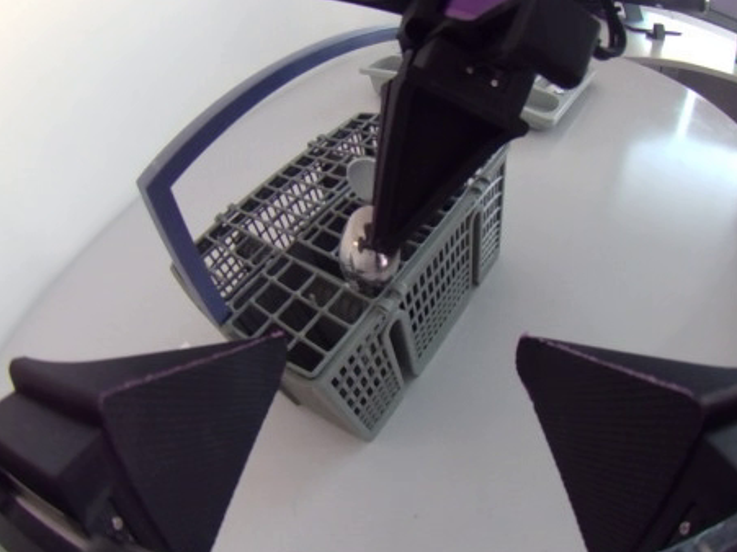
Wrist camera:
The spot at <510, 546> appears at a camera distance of 17.8 cm.
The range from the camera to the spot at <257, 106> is 70.9 cm.
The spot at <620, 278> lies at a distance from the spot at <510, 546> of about 24.7 cm.
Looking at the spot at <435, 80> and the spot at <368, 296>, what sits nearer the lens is the spot at <435, 80>.
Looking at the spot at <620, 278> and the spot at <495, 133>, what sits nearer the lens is the spot at <495, 133>.
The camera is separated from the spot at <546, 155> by 41.6 cm.
